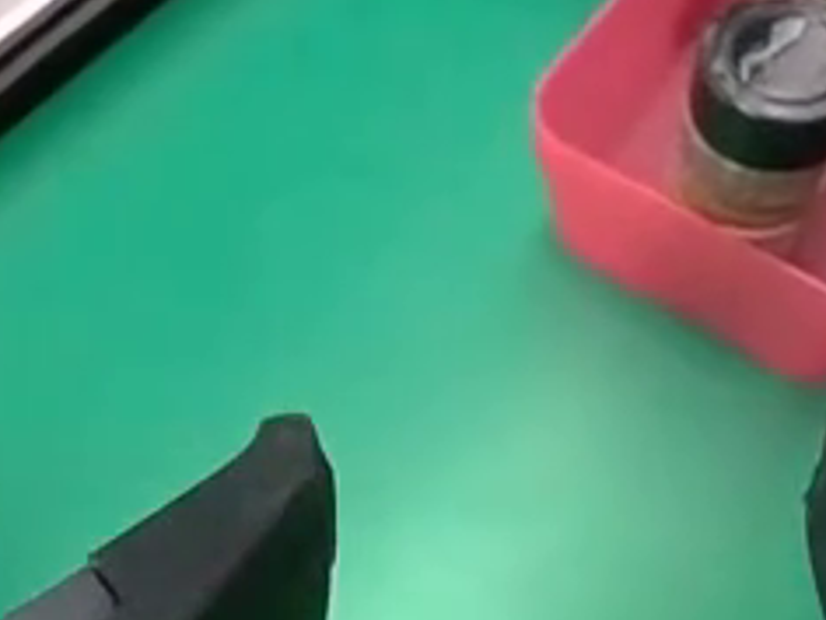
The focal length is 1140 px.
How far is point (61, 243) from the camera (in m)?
0.396
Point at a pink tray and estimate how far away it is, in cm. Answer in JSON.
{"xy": [813, 306], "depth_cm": 31.3}
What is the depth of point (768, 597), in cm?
33.1
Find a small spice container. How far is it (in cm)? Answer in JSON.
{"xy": [782, 78], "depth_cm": 28.7}
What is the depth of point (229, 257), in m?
0.391
